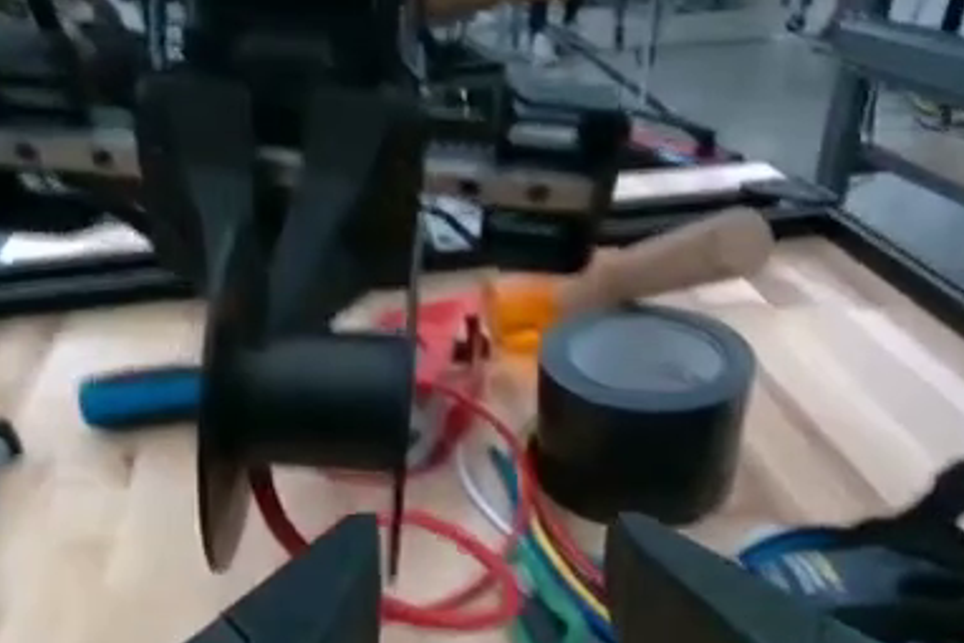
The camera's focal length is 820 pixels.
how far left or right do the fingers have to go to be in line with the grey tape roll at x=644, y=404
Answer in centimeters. right: 9.3
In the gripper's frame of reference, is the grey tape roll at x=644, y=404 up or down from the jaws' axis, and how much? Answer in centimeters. down: 6.8
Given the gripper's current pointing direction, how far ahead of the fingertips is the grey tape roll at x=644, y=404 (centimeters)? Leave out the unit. 25.4
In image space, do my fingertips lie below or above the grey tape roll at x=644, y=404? below
